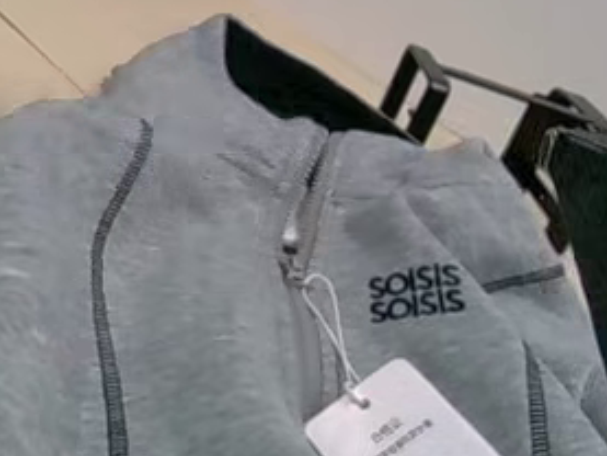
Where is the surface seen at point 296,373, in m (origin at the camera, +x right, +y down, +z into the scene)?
(-0.003, 0.047, 0.293)

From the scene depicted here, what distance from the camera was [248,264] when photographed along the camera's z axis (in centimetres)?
32.7

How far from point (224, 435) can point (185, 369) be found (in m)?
0.026

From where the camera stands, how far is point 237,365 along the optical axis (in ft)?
0.877

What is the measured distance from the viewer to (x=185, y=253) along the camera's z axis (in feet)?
1.025

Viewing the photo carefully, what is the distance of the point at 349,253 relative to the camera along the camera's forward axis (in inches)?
14.31

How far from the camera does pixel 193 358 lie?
262mm

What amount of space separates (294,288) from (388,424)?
7.8cm

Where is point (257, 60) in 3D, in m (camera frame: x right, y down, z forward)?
(-0.027, -0.099, 0.504)

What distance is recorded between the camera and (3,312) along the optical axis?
240mm

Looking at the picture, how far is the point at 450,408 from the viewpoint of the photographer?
0.932 feet

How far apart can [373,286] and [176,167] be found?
90 millimetres

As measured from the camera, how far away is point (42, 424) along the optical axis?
22.1 centimetres

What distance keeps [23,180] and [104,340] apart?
75 millimetres

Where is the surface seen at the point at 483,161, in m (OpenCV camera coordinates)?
(0.082, -0.032, 0.415)

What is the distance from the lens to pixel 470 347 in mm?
318

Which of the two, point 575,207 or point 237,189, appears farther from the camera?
point 237,189

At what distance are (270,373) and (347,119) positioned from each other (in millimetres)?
237

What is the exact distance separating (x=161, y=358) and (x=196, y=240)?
75 mm
